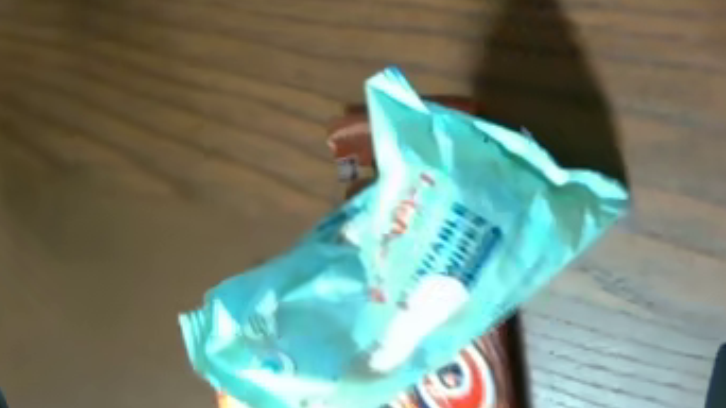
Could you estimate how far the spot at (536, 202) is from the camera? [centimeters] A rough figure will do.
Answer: 18 centimeters
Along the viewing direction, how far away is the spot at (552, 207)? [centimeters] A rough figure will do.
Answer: 18 centimeters
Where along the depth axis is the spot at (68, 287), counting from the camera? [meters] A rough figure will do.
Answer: 0.34 meters
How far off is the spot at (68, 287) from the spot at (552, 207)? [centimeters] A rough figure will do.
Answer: 25 centimeters
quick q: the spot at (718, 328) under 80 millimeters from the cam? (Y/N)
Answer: N
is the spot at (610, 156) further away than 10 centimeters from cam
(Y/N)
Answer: Y
